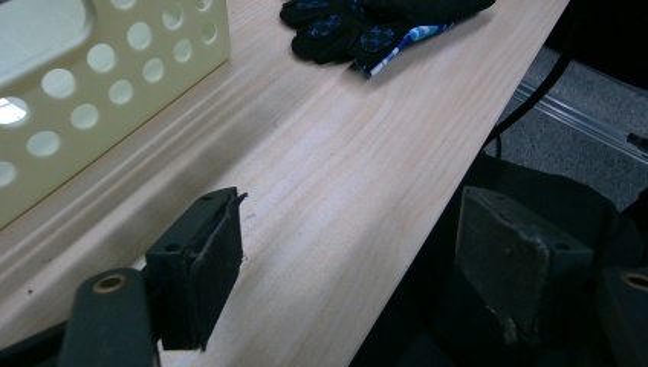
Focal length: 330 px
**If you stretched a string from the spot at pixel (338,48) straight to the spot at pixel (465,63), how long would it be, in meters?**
0.073 m.

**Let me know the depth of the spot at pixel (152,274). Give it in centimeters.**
6.4 cm.

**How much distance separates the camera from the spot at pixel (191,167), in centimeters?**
13.4 cm.

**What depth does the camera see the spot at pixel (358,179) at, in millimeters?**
139 mm.

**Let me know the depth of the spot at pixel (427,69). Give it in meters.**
0.178 m.

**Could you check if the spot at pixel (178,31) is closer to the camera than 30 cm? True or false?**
True.

